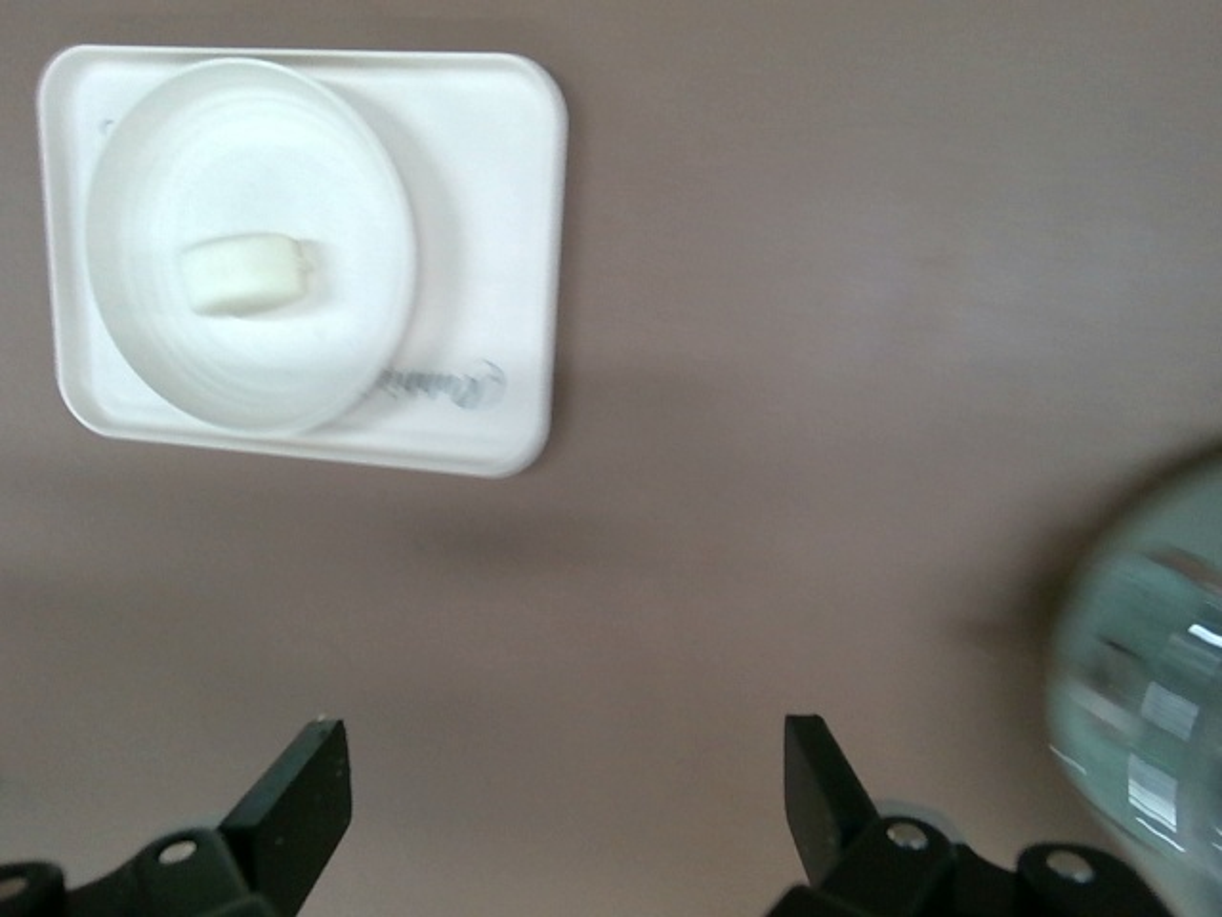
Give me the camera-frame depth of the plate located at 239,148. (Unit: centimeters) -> 41.0 cm
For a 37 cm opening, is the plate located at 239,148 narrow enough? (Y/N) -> Y
